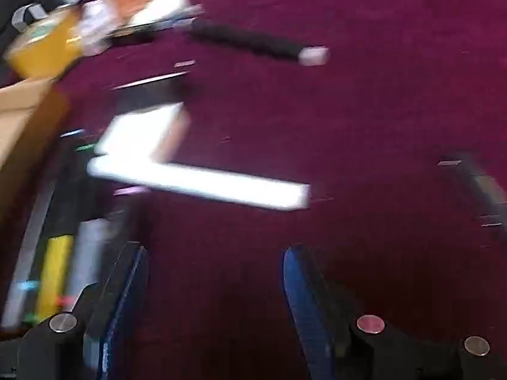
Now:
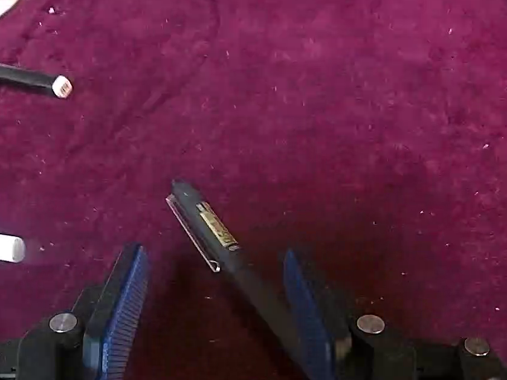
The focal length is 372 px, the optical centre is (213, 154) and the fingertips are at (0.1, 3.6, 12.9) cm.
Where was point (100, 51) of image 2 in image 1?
[339, 29]
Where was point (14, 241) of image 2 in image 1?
[301, 188]
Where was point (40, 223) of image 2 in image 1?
[315, 175]
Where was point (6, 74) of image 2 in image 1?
[240, 37]
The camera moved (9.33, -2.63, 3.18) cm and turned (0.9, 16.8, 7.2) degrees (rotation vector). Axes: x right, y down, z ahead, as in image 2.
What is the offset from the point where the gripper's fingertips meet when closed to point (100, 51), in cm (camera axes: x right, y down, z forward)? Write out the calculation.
In image 1: (339, 29)
Lens distortion: too large to triangulate
Depth ≈ 27.6 cm
Right of the camera ≈ -8.9 cm
Down from the camera ≈ -8.2 cm
Offset = (right, down, depth) − fingertips = (-8.9, -8.2, 27.6) − (0.1, 3.6, 12.9) = (-9.0, -11.8, 14.7) cm
Is that point where the fingertips would close? no
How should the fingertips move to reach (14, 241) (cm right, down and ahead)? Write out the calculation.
In image 1: (301, 188)
Lens distortion: too large to triangulate
Depth ≈ 17.4 cm
Right of the camera ≈ -10.6 cm
Down from the camera ≈ 4.6 cm
Offset = (right, down, depth) − fingertips = (-10.6, 4.6, 17.4) − (0.1, 3.6, 12.9) = (-10.7, 1.0, 4.5) cm
Is that point where the fingertips would close? no
